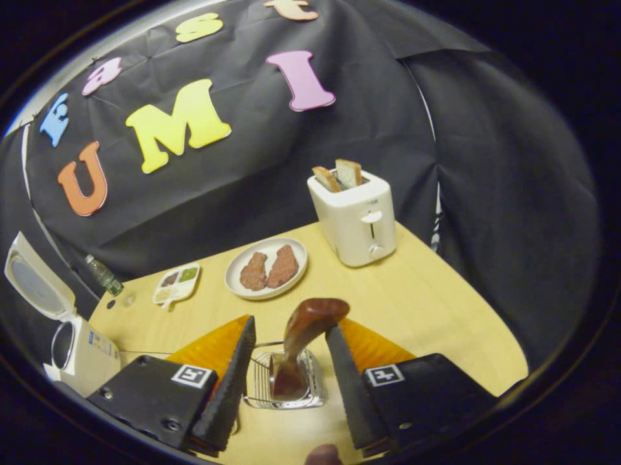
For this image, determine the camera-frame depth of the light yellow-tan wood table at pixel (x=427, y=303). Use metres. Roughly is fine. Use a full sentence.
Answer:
The light yellow-tan wood table at pixel (x=427, y=303) has a depth from the camera of 0.27 metres.
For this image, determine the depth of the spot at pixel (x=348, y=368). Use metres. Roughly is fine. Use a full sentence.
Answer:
The spot at pixel (x=348, y=368) has a depth from the camera of 0.08 metres.
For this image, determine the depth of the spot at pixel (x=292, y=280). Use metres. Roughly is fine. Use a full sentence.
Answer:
The spot at pixel (x=292, y=280) has a depth from the camera of 0.37 metres.
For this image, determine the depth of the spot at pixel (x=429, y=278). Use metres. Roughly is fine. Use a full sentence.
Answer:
The spot at pixel (x=429, y=278) has a depth from the camera of 0.31 metres.
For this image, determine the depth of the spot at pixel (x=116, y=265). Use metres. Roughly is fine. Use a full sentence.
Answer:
The spot at pixel (x=116, y=265) has a depth from the camera of 0.59 metres.
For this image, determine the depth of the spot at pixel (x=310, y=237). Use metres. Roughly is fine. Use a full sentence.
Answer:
The spot at pixel (x=310, y=237) has a depth from the camera of 0.52 metres.
